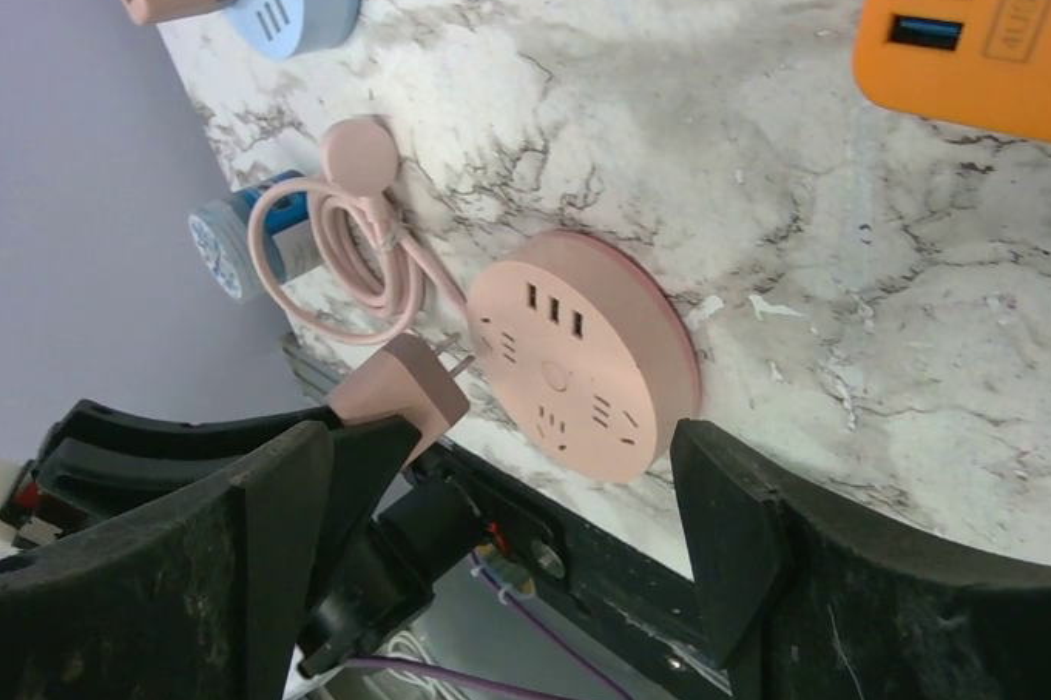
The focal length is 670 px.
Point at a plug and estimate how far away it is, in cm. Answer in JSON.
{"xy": [400, 384], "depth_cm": 27.2}
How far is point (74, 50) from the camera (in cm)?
49.0
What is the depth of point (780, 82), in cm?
17.9
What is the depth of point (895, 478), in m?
0.22
